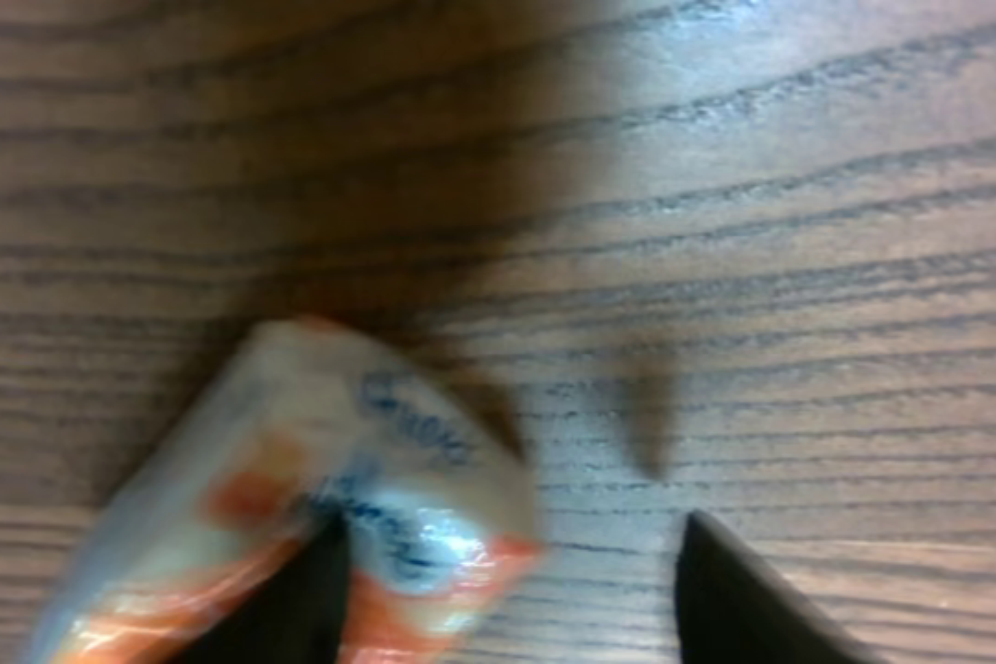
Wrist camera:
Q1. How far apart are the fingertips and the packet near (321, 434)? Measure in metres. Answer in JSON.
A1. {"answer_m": 0.03}

